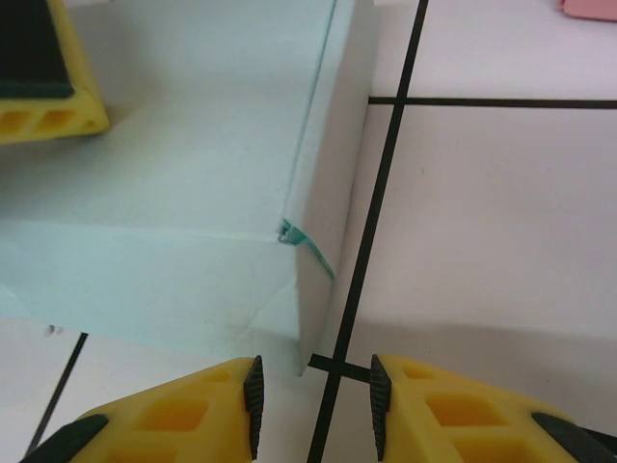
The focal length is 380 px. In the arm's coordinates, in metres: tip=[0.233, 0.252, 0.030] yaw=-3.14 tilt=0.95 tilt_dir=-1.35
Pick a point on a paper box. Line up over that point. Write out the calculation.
Paper box: at (183, 231)
Spot straight below the gripper: (338, 383)
Gap right in the image ≈ -0.026 m
Gap up in the image ≈ 0.033 m
Image right, in the arm's axes = (cos(yaw), sin(yaw)) = (cos(-3.14), sin(-3.14)) = (-1.000, -0.002)
Image up, in the arm's axes = (-sin(yaw), cos(yaw)) = (0.002, -1.000)
Move = gap right · image right + gap up · image up = -0.026 · (-1.000, -0.002) + 0.033 · (0.002, -1.000) = (0.026, -0.033) m
Target = tip + move = (0.233, 0.252) + (0.026, -0.033) = (0.259, 0.219) m
Length of the move = √(0.026² + (-0.033)²) = 0.042 m
Already lined up (within 0.02 m)? 0.042 ≥ 0.02, so no
